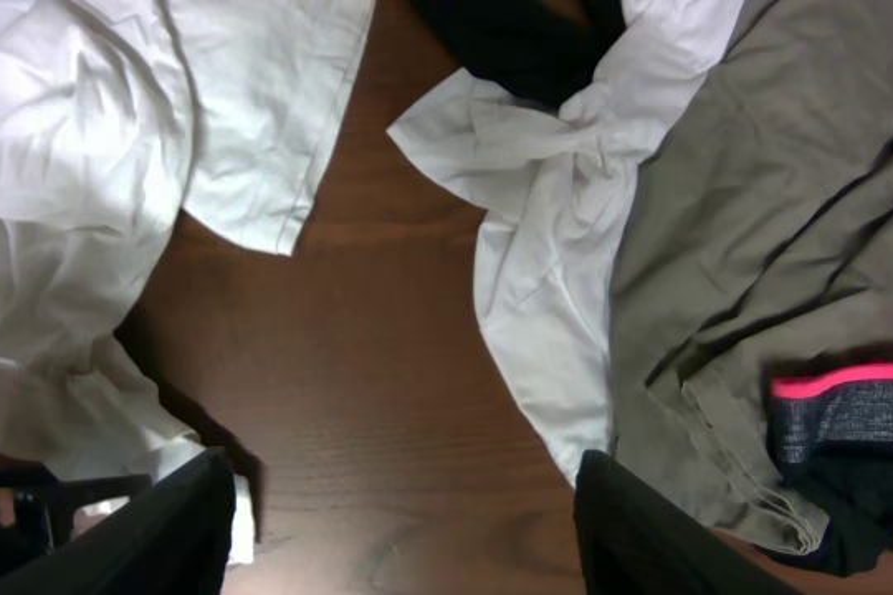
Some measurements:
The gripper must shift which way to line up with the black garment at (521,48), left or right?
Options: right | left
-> right
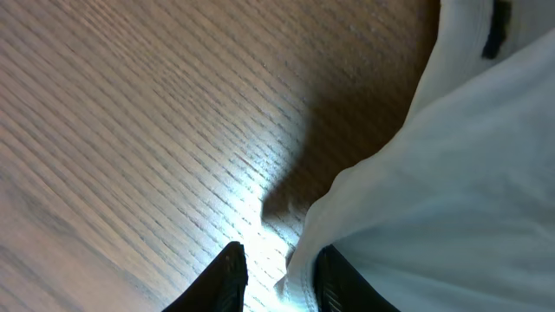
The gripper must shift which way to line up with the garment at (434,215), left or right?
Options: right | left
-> right
